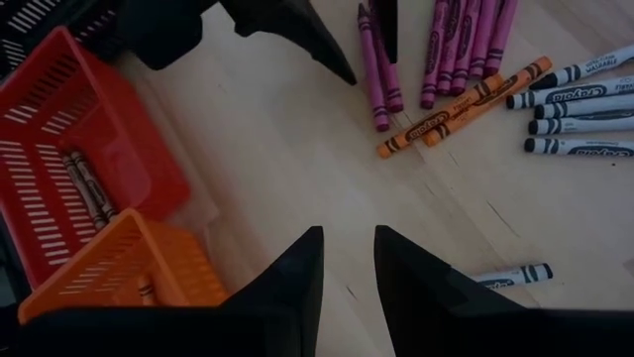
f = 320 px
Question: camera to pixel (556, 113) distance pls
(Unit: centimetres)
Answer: 18.2

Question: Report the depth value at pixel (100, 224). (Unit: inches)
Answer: 10.2

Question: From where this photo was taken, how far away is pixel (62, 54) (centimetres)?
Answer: 23.8

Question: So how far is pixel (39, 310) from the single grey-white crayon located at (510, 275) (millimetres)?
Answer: 298

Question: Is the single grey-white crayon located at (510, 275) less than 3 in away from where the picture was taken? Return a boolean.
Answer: False

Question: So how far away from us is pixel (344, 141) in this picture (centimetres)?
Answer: 22.2

